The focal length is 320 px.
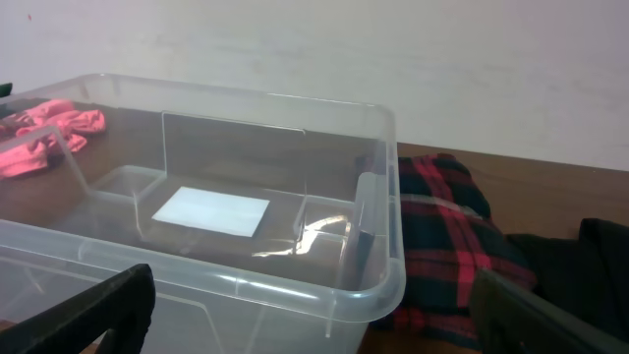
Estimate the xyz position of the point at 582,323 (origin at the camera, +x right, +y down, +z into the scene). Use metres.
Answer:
(0.054, 0.030, 0.064)

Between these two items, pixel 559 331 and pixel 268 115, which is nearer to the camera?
pixel 559 331

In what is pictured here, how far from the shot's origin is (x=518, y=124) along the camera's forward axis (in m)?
0.554

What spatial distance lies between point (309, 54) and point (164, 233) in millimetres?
383

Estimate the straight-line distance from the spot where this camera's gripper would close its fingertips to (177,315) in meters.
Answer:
0.145

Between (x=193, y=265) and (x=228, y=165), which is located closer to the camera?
(x=193, y=265)

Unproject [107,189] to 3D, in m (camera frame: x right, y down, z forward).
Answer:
(-0.264, 0.018, 0.410)

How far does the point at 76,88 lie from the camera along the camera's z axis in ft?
1.264

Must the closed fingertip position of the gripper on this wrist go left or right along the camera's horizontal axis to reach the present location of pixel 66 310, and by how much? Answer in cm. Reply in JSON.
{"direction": "left", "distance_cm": 5.0}

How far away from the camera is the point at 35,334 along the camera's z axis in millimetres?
57

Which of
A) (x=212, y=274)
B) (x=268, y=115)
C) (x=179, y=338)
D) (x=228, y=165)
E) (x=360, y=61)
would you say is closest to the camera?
(x=212, y=274)

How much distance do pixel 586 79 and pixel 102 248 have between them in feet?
2.200

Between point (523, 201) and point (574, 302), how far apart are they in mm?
225

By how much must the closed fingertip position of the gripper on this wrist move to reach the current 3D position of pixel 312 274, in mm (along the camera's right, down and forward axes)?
(1, 61, 213)

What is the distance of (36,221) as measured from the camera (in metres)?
0.337

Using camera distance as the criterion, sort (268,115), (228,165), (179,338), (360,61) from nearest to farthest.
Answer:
(179,338) → (268,115) → (228,165) → (360,61)

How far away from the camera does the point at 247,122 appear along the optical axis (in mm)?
381

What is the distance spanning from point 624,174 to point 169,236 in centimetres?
71.7

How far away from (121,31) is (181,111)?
34.2 centimetres

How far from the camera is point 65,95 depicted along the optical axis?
1.219ft

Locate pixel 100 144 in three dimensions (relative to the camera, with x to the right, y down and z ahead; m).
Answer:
(-0.282, -0.042, 0.423)

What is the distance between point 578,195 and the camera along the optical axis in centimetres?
47.2

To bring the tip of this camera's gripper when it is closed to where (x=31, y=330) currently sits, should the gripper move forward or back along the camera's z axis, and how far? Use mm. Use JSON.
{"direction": "back", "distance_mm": 37}

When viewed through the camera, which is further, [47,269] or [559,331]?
[47,269]

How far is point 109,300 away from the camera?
0.074 m

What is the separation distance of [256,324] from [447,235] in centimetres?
19.0

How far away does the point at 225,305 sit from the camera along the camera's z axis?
0.559 feet
